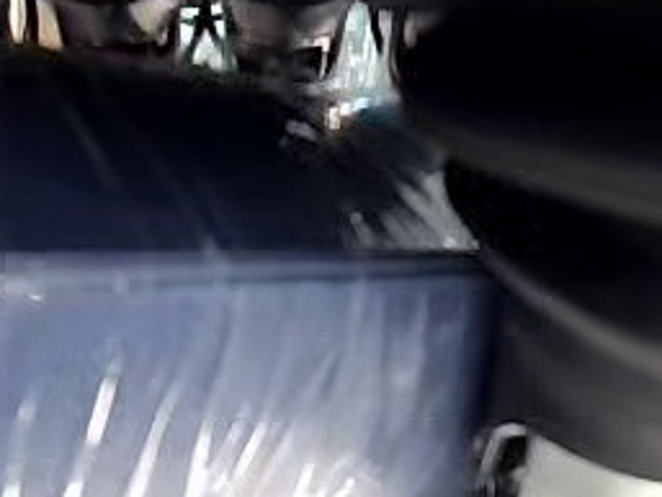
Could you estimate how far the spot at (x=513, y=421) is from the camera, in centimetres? The spot at (x=513, y=421) sits about 8 cm away.
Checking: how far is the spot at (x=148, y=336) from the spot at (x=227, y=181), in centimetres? The distance is about 2 cm.
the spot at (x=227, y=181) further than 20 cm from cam no
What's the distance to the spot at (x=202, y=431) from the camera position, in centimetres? 7 cm, roughly.
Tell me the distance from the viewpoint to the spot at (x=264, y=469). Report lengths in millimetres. Roughly 78 mm from the viewpoint.
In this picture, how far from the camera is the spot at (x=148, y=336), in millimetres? Around 68 mm.
